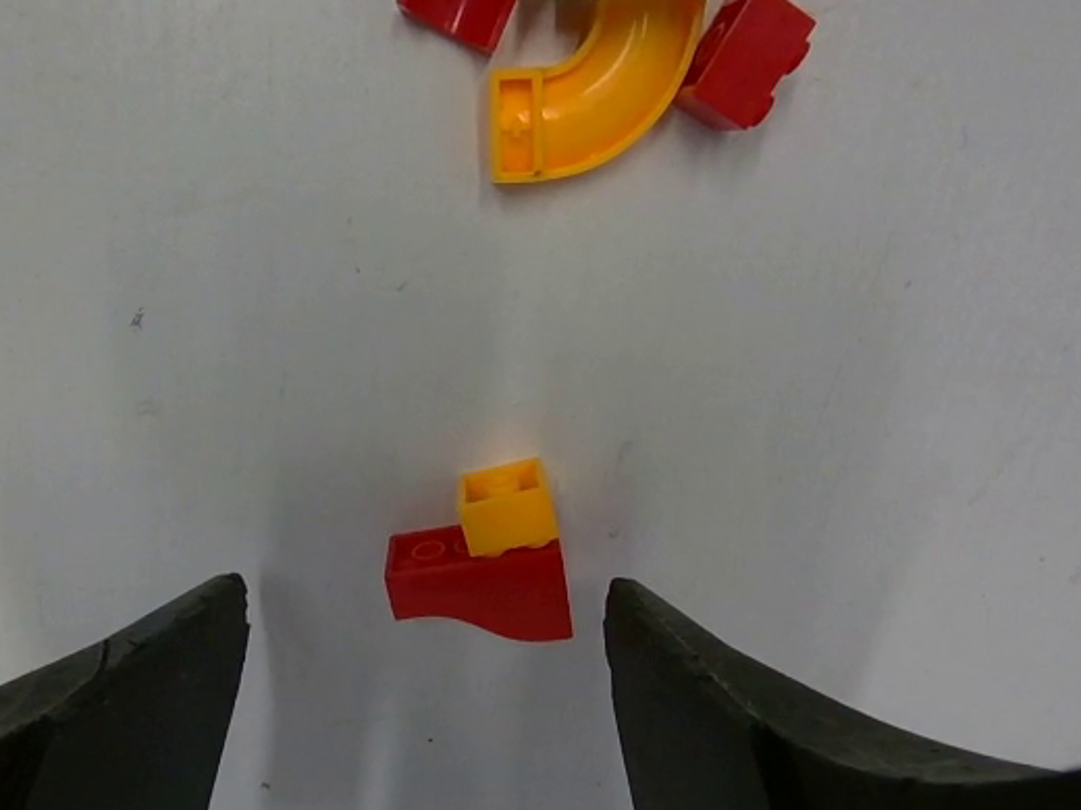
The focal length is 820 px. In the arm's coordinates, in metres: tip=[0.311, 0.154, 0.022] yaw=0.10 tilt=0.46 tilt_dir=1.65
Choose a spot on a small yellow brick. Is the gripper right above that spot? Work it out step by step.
Small yellow brick: pixel (506, 505)
Where the gripper would land: (421, 595)
Error right in the image ~ 0.015 m
Error up in the image ~ 0.019 m
Image right, in the arm's axes = (cos(yaw), sin(yaw)) = (cos(0.10), sin(0.10)) = (0.995, 0.100)
Image up, in the arm's axes = (-sin(yaw), cos(yaw)) = (-0.100, 0.995)
Move = error right * image right + error up * image up = 0.015 * (0.995, 0.100) + 0.019 * (-0.100, 0.995) = (0.013, 0.020) m
Target = tip + move = (0.311, 0.154) + (0.013, 0.020) = (0.324, 0.174) m
Distance to move = sqrt(0.013**2 + 0.020**2) = 0.024 m
Lined up (within 0.02 m)? 0.024 >= 0.02, so no
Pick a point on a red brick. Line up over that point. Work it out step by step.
Red brick: pixel (481, 584)
Where the gripper would land: (421, 595)
Error right in the image ~ 0.010 m
Error up in the image ~ 0.004 m
Image right, in the arm's axes = (cos(yaw), sin(yaw)) = (cos(0.10), sin(0.10)) = (0.995, 0.100)
Image up, in the arm's axes = (-sin(yaw), cos(yaw)) = (-0.100, 0.995)
Move = error right * image right + error up * image up = 0.010 * (0.995, 0.100) + 0.004 * (-0.100, 0.995) = (0.010, 0.005) m
Target = tip + move = (0.311, 0.154) + (0.010, 0.005) = (0.321, 0.159) m
Distance to move = sqrt(0.010**2 + 0.005**2) = 0.011 m
Lined up before moving (within 0.02 m)? 0.011 < 0.02, so yes
